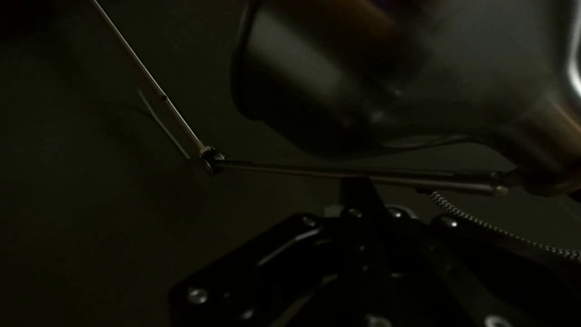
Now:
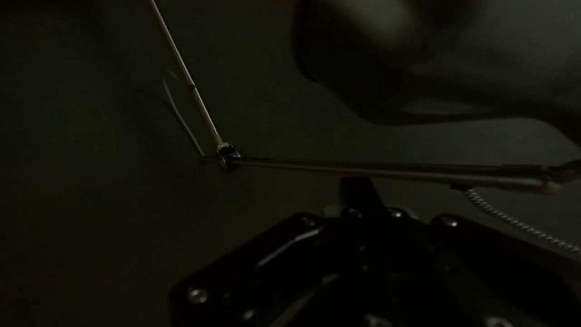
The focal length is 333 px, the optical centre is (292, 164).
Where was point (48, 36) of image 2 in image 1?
[14, 72]
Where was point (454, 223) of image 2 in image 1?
on the gripper
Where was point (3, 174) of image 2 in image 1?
[0, 215]
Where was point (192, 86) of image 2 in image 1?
[164, 97]
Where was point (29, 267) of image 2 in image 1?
[44, 298]
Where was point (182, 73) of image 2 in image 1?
[151, 85]
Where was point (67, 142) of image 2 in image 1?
[55, 172]
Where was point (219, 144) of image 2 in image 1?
[201, 149]
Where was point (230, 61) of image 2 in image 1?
[199, 63]
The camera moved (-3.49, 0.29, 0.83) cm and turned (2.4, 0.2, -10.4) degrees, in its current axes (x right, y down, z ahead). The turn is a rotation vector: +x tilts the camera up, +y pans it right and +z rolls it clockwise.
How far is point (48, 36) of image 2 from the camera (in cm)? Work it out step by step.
Match in image 1: (14, 72)
Lens distortion: small
Without the rotation = (14, 72) rotated by (-2.4, -0.2, 10.4) degrees = (36, 39)
Parallax in x = 36 - 48 = -12 px
Pixels from centre = 36 - 292 = -256 px
Depth = (focal length * move right - pixels from centre * move ahead) / parallax = (333 * (-3.49) - (-256) * 0.83) / (-12) = (-1162.17 - (-212.48)) / (-12) = -949.69 / (-12) = 79.1 cm
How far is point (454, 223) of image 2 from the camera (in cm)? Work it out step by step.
Match in image 1: it moves with the camera, so can't triangulate
Depth by eye: about 11.8 cm
